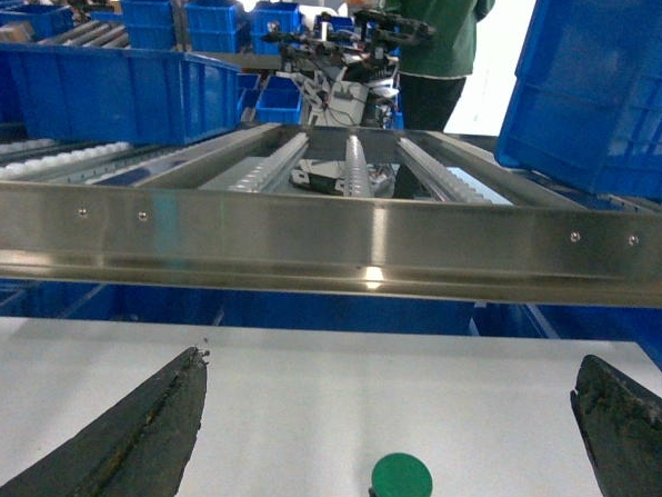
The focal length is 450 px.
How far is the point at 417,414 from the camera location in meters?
0.41

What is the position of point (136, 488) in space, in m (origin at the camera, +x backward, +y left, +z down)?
(-0.074, 0.033, 0.040)

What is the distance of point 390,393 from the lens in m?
0.43

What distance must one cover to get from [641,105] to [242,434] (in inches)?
19.66

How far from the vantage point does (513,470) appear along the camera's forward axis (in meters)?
0.36

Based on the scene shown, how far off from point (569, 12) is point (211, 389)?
1.884 ft

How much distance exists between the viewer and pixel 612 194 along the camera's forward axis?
0.51 m

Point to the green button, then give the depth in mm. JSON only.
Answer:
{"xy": [401, 484], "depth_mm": 268}

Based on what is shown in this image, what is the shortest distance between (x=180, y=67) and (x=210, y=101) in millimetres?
162

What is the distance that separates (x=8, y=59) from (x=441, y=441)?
101.1cm

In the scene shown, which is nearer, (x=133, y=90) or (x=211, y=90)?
(x=133, y=90)

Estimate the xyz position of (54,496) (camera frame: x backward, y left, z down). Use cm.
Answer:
(-6.1, 3.8, 3.4)

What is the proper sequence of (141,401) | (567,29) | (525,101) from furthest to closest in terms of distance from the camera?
(525,101), (567,29), (141,401)

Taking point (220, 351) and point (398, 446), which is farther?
point (220, 351)

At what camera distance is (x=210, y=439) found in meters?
0.38

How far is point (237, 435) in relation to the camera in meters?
0.39

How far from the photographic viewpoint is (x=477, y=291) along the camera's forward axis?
43.2 centimetres

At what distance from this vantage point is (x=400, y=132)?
53.07 inches
